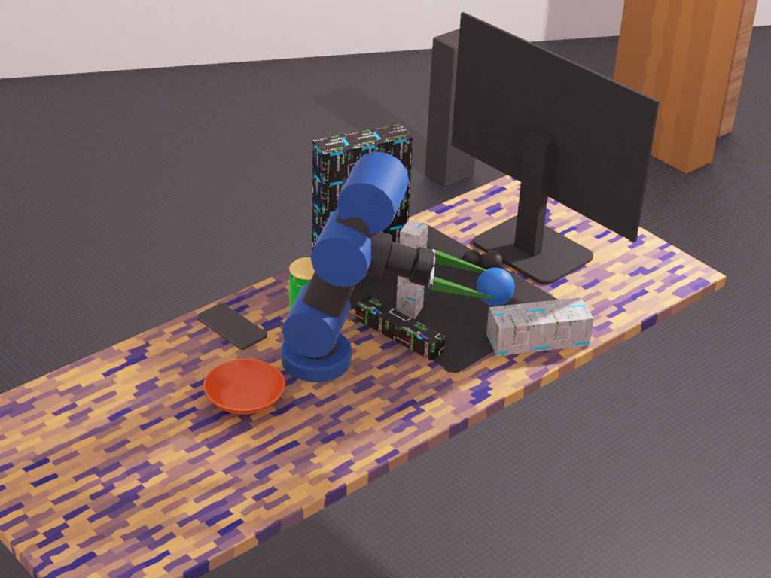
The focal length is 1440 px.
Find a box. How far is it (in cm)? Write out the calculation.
Position in the image: (539, 326)
Opposite edges: (486, 332), (592, 320)
Apparent size = sqrt((592 - 486)**2 + (332 - 320)**2) = 107 px
Real size ~ 20.4 cm
Depth = focal length * real size / apparent size = 1440 * 20.4 / 107 = 274.5 cm
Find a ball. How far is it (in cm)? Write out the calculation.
Position in the image: (495, 286)
Opposite edges: (476, 286), (513, 286)
Apparent size = 513 - 476 = 37 px
Real size ~ 6.4 cm
Depth = focal length * real size / apparent size = 1440 * 6.4 / 37 = 249.1 cm
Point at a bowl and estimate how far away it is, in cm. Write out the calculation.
Position in the image: (244, 385)
Opposite edges: (203, 386), (284, 386)
Apparent size = 284 - 203 = 81 px
Real size ~ 14.6 cm
Depth = focal length * real size / apparent size = 1440 * 14.6 / 81 = 259.6 cm
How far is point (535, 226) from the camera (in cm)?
298.1
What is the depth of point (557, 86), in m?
2.819
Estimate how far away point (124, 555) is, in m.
2.300
